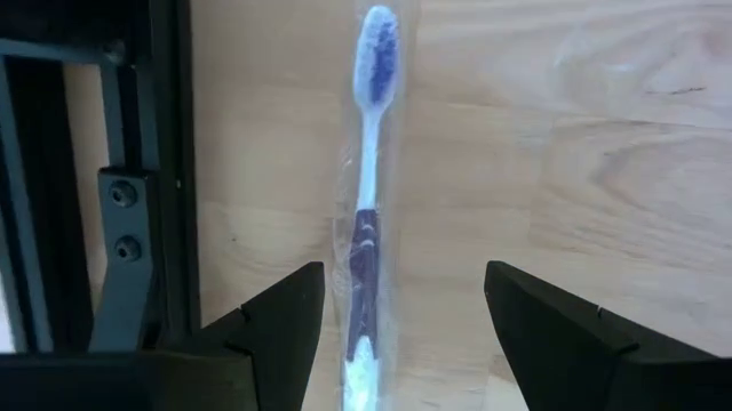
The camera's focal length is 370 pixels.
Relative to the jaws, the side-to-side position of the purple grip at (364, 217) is 1.2 centimeters left.
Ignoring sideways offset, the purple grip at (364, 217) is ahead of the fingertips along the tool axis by 3.9 centimeters.
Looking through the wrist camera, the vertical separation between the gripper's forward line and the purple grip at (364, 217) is 0.3 centimeters up.
